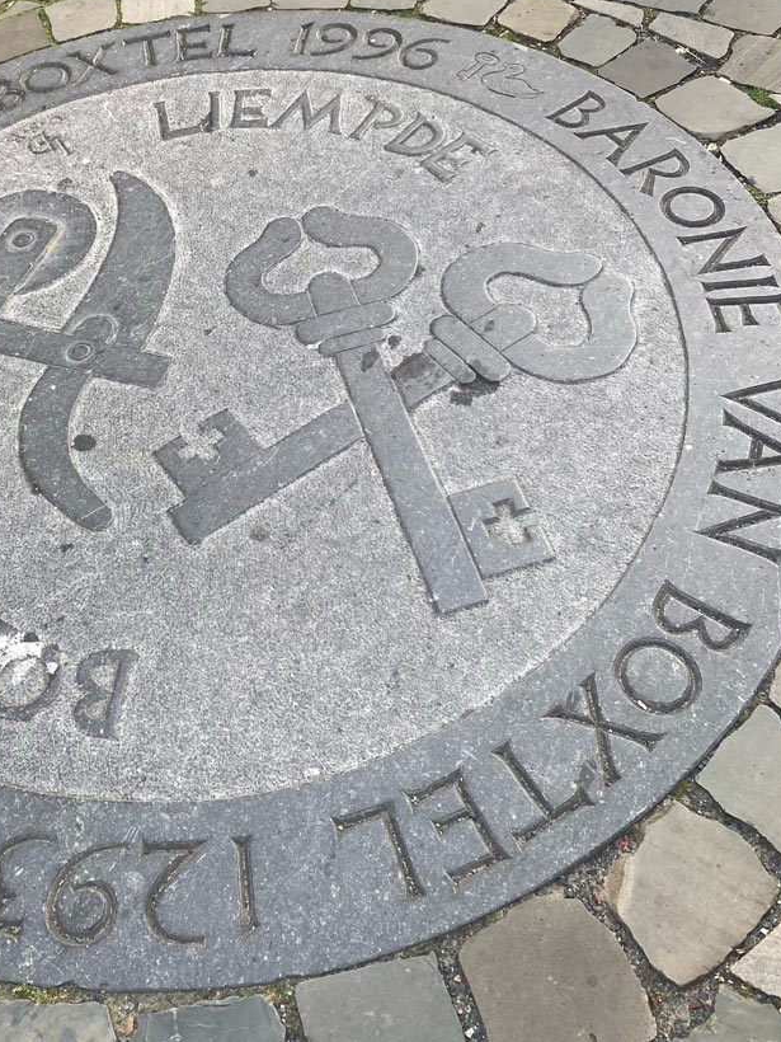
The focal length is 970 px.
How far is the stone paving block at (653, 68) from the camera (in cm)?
314.0
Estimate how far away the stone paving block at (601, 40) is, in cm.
324.6
